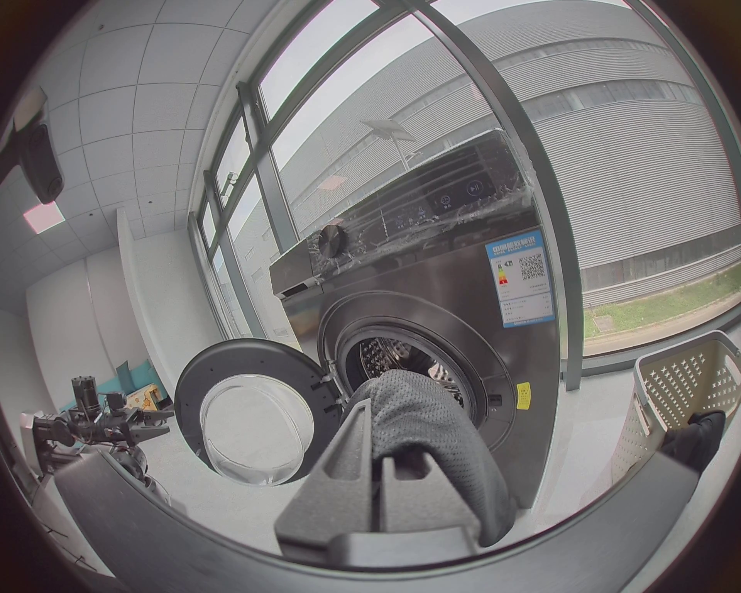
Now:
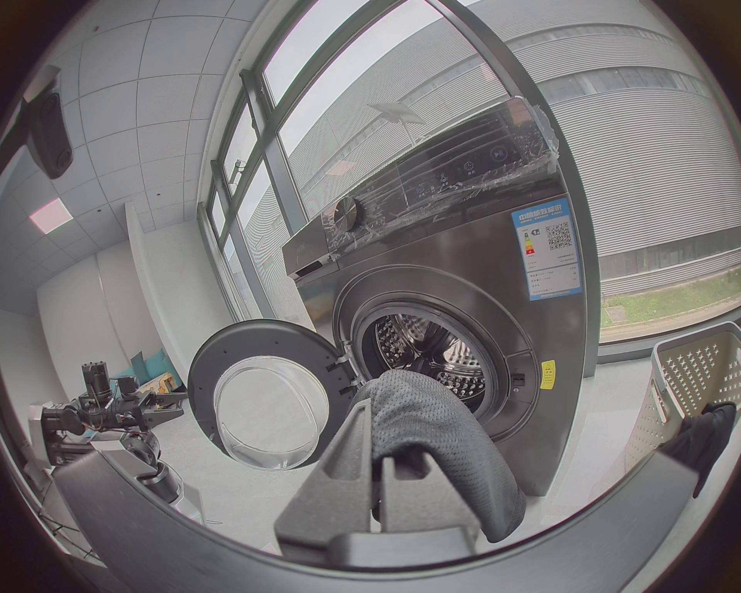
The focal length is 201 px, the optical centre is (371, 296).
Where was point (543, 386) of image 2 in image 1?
[519, 406]
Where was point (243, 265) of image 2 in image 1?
[232, 277]
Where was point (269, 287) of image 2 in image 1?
[257, 300]
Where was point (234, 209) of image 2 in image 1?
[225, 221]
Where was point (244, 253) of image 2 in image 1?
[234, 266]
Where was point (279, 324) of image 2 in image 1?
[265, 343]
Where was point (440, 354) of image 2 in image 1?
[426, 370]
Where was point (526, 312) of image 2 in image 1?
[500, 337]
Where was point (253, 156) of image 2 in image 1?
[246, 170]
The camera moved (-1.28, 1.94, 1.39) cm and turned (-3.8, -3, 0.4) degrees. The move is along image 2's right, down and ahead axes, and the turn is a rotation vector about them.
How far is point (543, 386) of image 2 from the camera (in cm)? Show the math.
Same point in image 1: (519, 406)
Lens distortion: too large to triangulate
Estimated depth ~ 22.6 cm
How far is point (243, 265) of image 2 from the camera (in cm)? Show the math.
Same point in image 1: (232, 277)
Lens distortion: too large to triangulate
Estimated depth ~ 239.7 cm
